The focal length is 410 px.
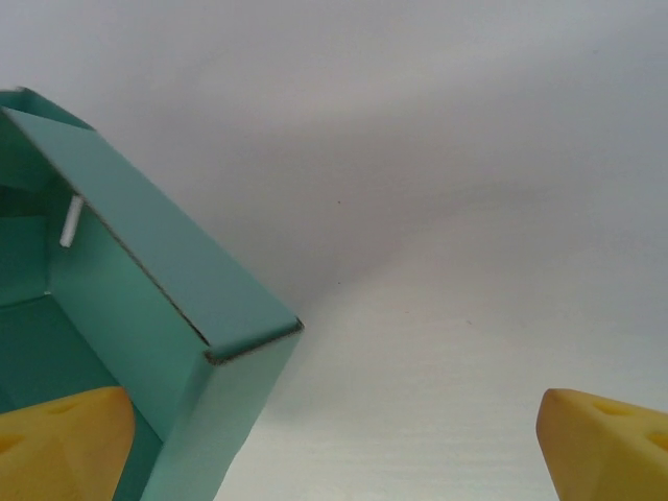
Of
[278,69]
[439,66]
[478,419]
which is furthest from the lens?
[278,69]

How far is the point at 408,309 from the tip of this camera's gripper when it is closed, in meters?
0.099

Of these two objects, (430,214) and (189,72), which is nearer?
(430,214)

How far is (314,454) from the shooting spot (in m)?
0.193

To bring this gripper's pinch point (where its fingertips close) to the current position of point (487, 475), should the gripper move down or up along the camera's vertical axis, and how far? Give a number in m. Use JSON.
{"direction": "down", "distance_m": 0.054}

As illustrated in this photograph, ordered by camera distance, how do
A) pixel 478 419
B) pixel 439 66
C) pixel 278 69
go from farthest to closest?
pixel 278 69, pixel 439 66, pixel 478 419

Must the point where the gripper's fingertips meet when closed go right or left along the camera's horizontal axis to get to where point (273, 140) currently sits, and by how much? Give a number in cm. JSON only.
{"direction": "left", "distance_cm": 3.7}

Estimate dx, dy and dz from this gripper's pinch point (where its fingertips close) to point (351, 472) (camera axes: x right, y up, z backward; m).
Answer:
(0.006, -0.065, -0.090)

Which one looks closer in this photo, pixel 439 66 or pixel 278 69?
pixel 439 66

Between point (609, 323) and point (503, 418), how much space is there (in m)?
0.055

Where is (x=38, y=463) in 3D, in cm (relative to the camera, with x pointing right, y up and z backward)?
(-4.7, -3.4, -6.4)

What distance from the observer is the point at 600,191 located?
16.3cm

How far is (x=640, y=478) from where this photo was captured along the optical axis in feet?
0.216

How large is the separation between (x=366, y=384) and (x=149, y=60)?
270 mm

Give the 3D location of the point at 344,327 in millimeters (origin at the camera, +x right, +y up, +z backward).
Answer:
(4, -37, -198)

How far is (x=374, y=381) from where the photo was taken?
0.187 metres

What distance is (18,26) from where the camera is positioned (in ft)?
1.244

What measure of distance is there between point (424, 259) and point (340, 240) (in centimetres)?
4.4

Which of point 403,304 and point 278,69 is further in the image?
point 278,69

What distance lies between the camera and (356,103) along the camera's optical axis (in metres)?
0.216

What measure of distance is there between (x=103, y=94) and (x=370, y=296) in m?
0.265

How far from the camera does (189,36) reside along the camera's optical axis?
28.0 centimetres

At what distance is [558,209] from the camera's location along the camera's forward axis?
6.62 inches

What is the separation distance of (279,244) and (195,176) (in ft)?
0.259

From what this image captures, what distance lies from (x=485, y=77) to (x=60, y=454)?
0.672ft

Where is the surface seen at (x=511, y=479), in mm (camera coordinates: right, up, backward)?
(69, -90, -158)

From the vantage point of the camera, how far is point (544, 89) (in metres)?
0.178
